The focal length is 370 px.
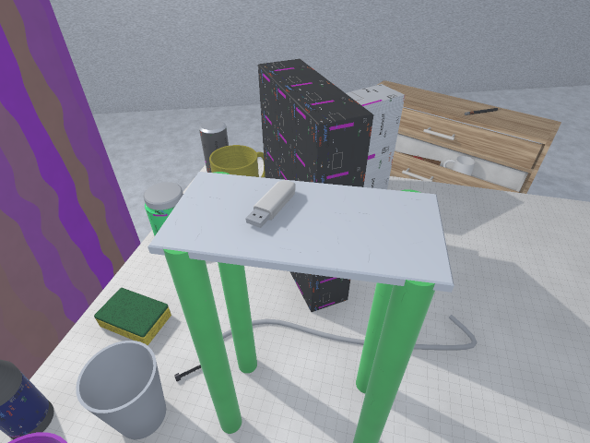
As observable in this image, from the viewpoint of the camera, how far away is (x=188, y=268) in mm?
247

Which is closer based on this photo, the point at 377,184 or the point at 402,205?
the point at 402,205

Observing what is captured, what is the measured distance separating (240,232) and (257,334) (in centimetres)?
31.2

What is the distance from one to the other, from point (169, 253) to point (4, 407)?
0.30 meters

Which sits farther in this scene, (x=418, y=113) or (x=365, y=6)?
(x=365, y=6)

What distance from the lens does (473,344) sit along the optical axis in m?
0.50

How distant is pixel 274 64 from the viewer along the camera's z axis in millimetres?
495

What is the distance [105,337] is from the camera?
0.52m

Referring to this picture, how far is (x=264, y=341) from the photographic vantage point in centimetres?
51.5

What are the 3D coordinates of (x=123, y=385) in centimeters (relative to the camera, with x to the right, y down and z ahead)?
(-20.0, 19.2, 43.5)

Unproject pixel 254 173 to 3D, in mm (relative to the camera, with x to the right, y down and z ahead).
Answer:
(-74, -90, 688)

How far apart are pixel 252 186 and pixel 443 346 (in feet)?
1.22

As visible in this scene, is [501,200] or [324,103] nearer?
[324,103]

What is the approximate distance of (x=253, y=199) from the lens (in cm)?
28.0

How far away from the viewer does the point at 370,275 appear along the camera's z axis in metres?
0.22

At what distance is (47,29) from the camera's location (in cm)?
78.4

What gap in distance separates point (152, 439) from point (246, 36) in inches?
99.31
